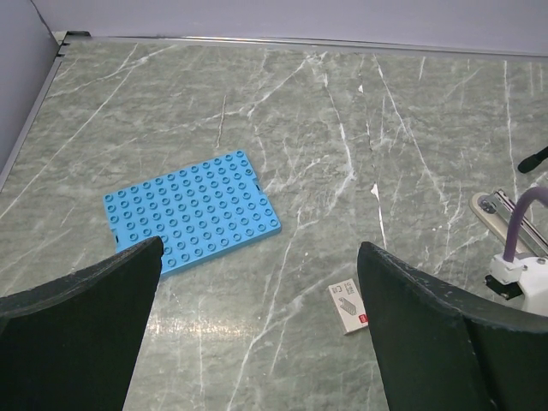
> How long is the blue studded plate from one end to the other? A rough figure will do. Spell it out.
nineteen centimetres
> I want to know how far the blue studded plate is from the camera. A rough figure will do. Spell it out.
forty-two centimetres
